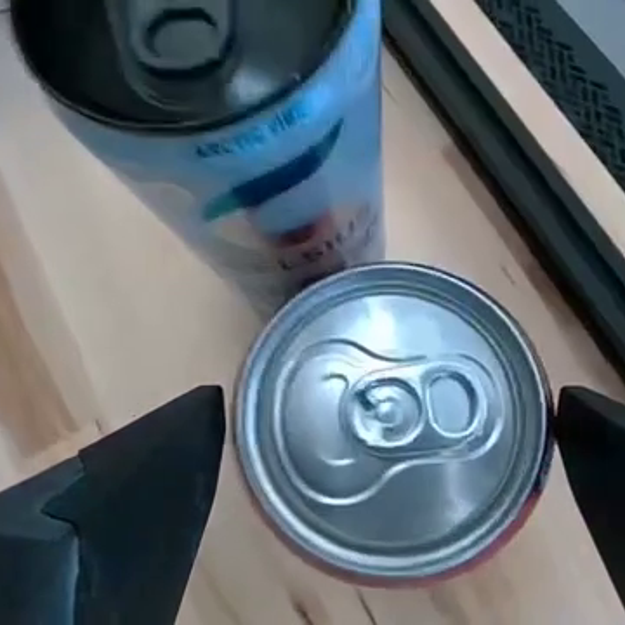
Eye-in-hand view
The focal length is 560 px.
The off-center distance of the silver-blue can at [228, 129] from the gripper centerline is 2.6 cm left.
